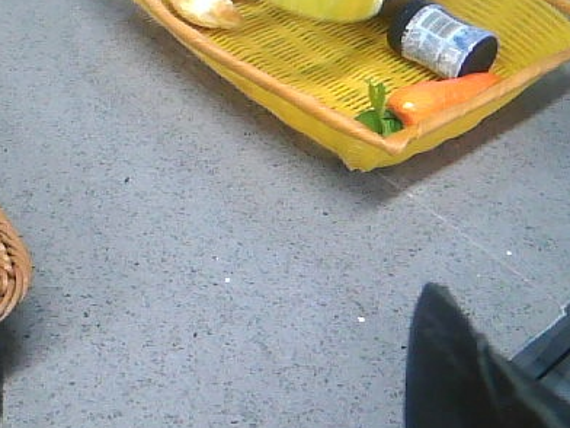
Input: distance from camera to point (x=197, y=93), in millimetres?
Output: approx. 560 millimetres
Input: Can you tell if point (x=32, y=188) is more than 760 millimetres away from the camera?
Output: no
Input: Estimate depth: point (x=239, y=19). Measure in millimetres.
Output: approx. 603 millimetres
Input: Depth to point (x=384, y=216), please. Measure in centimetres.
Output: approx. 48.2 centimetres
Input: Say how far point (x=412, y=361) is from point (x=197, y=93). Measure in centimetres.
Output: approx. 47.4 centimetres
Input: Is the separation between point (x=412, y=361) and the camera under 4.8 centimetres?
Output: no
